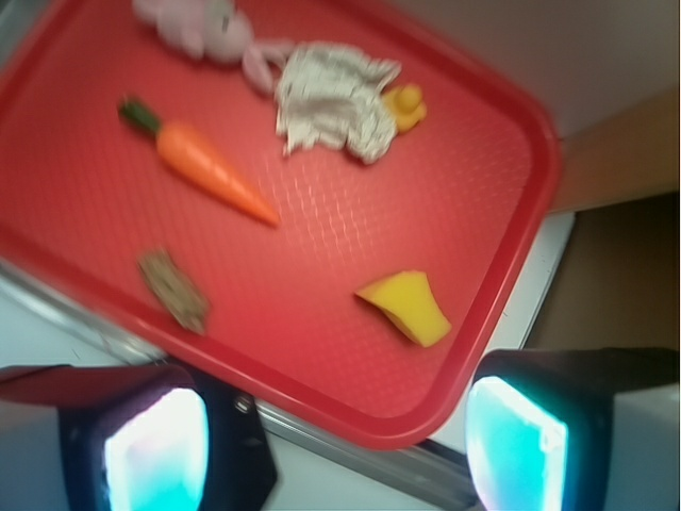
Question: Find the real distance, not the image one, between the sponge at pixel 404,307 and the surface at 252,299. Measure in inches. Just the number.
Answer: 4.2

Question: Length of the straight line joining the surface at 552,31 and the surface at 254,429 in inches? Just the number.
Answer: 13.4

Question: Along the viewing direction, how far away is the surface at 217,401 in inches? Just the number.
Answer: 9.5

